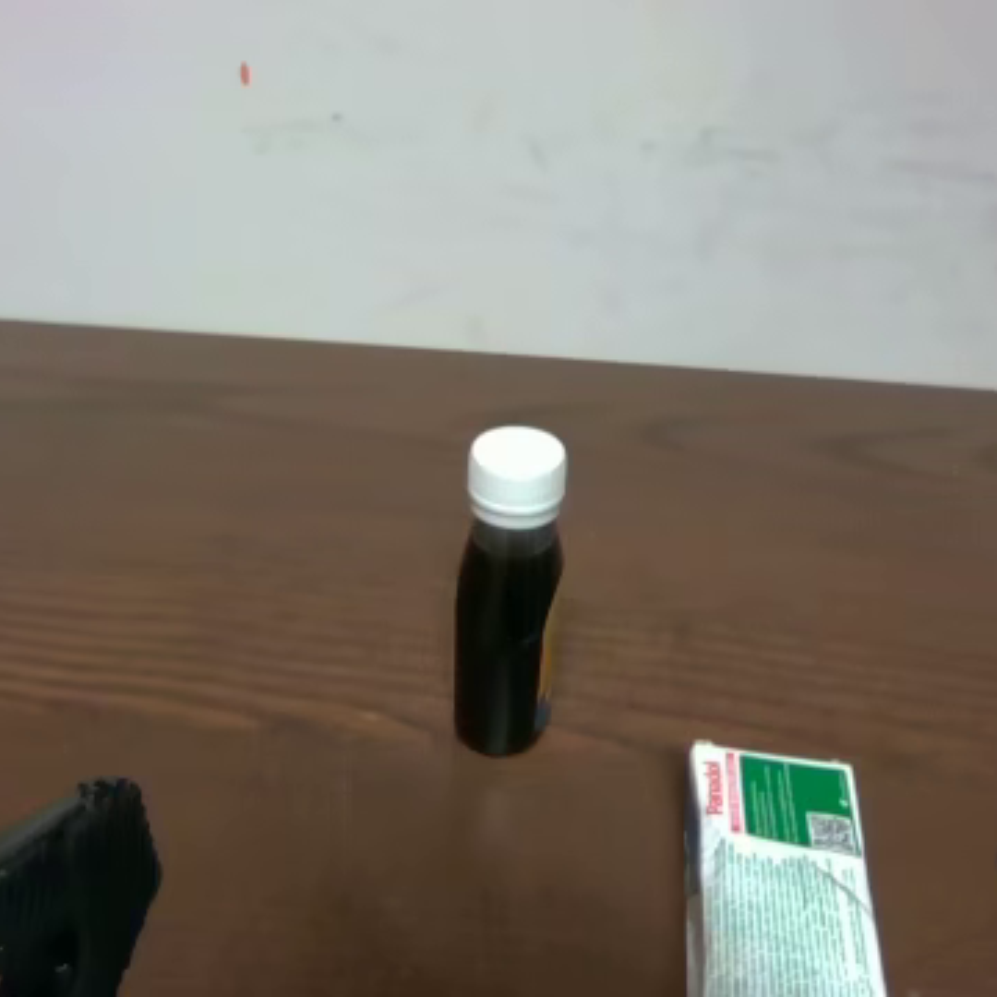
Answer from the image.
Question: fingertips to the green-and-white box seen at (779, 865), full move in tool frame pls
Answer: 62 mm right; 128 mm down; 108 mm forward

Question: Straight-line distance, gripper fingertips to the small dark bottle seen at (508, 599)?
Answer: 188 mm

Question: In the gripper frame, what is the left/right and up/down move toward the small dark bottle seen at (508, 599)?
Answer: 15 mm left; 80 mm down

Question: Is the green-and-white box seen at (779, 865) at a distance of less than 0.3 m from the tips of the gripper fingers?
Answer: Yes

